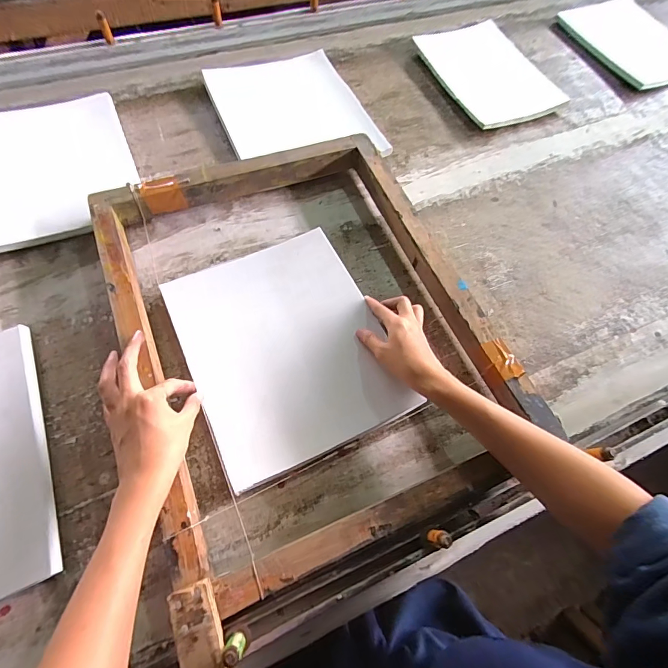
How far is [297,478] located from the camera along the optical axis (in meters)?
0.412

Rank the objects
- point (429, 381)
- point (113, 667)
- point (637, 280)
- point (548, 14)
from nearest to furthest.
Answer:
point (113, 667)
point (429, 381)
point (637, 280)
point (548, 14)

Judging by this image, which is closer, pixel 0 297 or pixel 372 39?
pixel 0 297

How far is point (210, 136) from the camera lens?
0.632 metres

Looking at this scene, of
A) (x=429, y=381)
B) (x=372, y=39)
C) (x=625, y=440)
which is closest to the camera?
(x=429, y=381)

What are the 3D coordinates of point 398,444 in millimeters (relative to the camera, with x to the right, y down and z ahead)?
(72, 124, 436)

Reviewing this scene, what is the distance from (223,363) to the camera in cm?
44.6

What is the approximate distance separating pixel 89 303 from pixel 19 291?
3.39 inches

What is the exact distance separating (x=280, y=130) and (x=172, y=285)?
32.7 centimetres

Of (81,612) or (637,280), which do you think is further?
(637,280)

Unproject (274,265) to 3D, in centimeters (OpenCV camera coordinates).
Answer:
(-7.7, -8.9, 50.5)

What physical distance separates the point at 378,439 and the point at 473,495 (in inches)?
4.43

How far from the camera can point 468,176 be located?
25.01 inches

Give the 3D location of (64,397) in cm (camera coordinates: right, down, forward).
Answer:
(-30.0, 7.1, 42.9)

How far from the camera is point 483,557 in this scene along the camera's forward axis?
1137mm

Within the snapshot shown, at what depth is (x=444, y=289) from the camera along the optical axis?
48.1 cm

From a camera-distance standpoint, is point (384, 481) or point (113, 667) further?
point (384, 481)

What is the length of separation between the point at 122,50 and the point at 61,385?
617 millimetres

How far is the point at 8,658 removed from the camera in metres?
0.331

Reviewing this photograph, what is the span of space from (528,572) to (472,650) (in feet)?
3.463

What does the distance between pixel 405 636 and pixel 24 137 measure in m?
0.833

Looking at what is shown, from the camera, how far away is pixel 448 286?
48.1cm

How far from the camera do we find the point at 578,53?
79.2 cm
